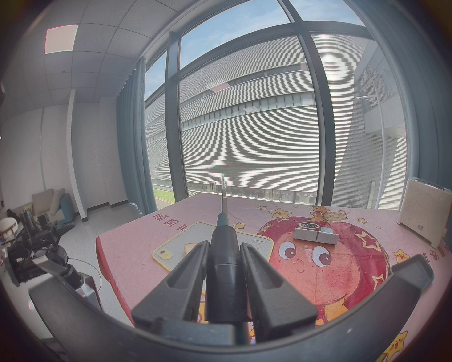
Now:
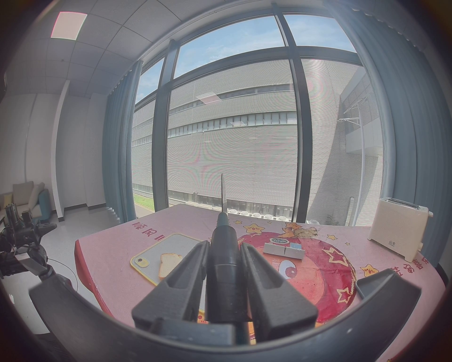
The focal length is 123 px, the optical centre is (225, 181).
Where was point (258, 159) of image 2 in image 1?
[276, 143]
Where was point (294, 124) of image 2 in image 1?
[309, 105]
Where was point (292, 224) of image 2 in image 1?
[320, 208]
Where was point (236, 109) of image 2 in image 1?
[249, 94]
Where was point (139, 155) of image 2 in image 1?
[154, 152]
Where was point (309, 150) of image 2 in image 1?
[332, 131]
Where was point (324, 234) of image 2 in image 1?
[354, 218]
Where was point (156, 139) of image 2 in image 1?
[170, 134]
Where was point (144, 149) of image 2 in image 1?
[159, 145]
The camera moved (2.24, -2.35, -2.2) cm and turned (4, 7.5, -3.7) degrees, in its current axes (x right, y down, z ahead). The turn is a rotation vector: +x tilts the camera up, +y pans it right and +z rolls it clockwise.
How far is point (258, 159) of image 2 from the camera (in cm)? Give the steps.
Same point in image 1: (276, 143)
Lens distortion: too large to triangulate
Depth by eye ≈ 94.4 cm
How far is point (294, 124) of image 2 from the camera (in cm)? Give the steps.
Same point in image 1: (309, 105)
Lens distortion: too large to triangulate
Depth by eye ≈ 78.8 cm
